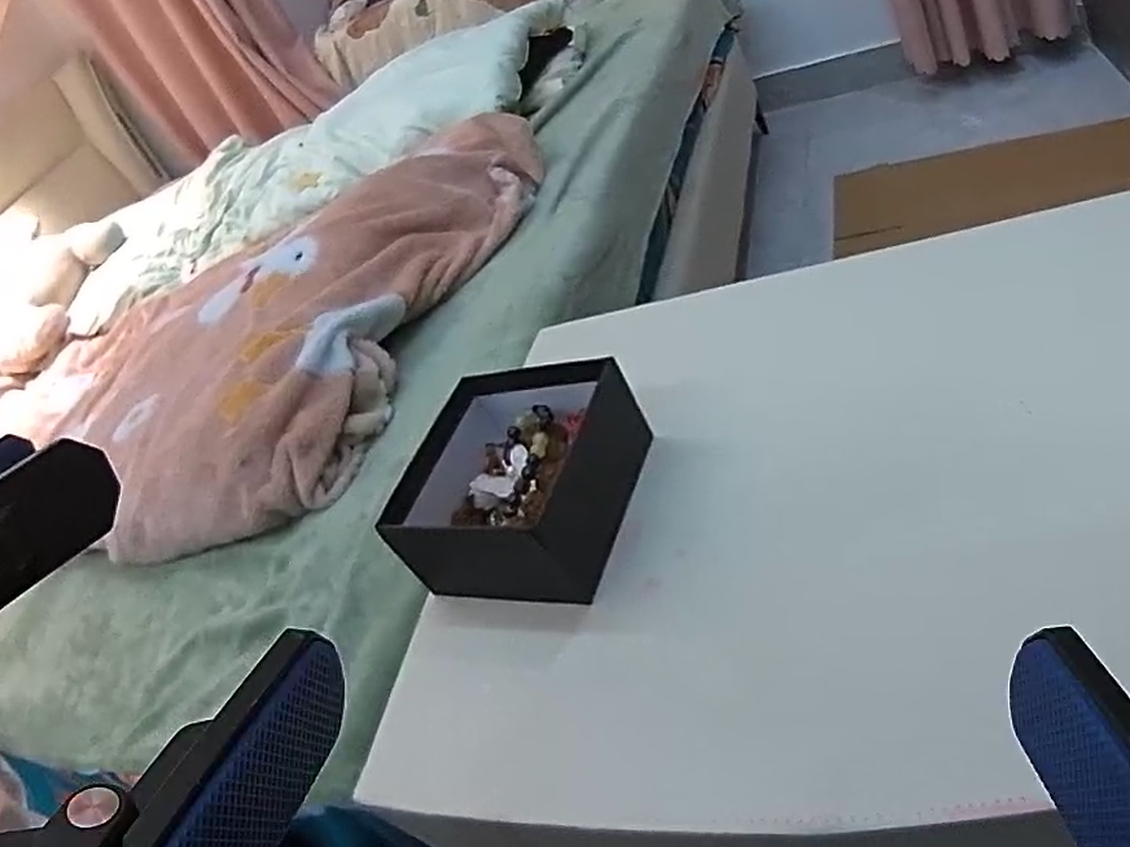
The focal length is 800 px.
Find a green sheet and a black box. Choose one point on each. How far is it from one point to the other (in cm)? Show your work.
Green sheet: at (103, 661), depth ≈ 51.3 cm
Black box: at (548, 561), depth ≈ 35.4 cm
Offset across the image ≈ 43.6 cm
Depth offset = 51.3 - 35.4 = 15.9 cm
Straight-line distance = √(offset across the image² + depth offset²) = √(43.6² + 15.9²) = 46.4 cm
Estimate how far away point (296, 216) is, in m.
1.05
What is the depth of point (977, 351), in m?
0.39
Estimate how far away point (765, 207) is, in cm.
154.4
